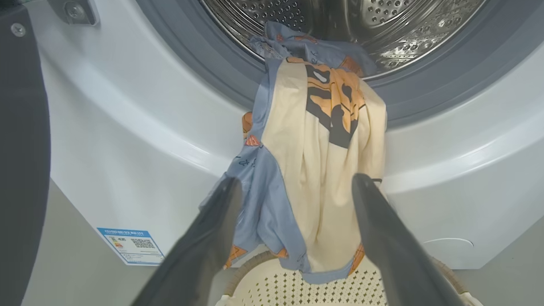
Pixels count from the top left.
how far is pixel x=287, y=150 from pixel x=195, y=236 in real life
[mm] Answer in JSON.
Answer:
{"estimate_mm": 151}
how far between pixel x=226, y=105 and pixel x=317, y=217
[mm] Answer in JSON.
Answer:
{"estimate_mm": 123}
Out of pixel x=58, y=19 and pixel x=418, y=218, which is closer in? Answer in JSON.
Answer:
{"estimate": "pixel x=58, y=19"}
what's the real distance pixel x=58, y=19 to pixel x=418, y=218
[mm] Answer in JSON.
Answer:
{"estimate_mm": 377}
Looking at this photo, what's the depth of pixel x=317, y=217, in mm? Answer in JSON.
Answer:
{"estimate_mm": 241}
